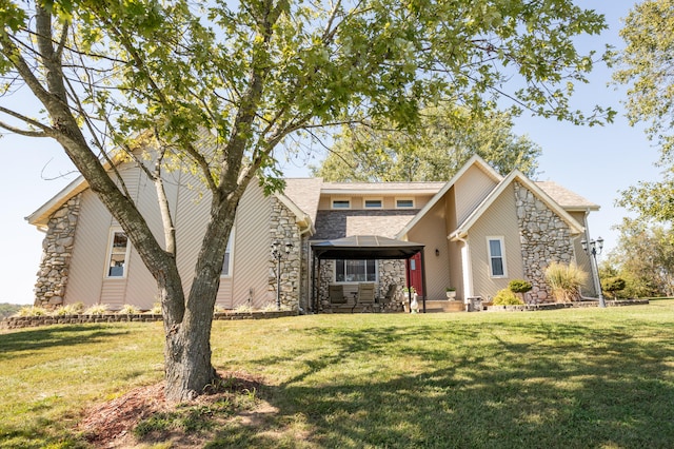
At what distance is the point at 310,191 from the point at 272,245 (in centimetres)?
542

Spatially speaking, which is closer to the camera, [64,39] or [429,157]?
[64,39]

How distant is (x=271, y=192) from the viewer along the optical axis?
466 centimetres

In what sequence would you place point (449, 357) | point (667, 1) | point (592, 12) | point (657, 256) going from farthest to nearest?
1. point (657, 256)
2. point (667, 1)
3. point (449, 357)
4. point (592, 12)

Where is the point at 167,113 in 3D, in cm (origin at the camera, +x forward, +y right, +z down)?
(386, -183, -120)

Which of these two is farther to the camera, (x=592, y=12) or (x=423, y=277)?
(x=423, y=277)

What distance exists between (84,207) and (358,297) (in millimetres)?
10911

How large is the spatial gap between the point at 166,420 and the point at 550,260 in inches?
575

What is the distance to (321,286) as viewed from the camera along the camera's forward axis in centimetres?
1554

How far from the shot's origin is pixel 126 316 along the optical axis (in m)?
10.5

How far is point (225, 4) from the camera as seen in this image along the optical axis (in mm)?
5129

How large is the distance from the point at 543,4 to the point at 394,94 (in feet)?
5.78

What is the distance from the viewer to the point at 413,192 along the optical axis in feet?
59.9

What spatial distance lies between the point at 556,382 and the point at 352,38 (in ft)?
15.1

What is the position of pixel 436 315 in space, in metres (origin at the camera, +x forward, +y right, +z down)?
(10.31, 2.88, 2.63)

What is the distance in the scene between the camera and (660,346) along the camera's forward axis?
18.5 feet

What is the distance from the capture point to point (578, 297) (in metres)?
13.2

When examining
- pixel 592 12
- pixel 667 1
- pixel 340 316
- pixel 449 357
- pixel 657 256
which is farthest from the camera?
pixel 657 256

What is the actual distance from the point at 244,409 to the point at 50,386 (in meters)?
2.99

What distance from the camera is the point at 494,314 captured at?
10375 mm

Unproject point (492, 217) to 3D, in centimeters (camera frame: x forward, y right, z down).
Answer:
(1447, 630, -28)

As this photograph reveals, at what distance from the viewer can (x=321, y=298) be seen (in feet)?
50.2
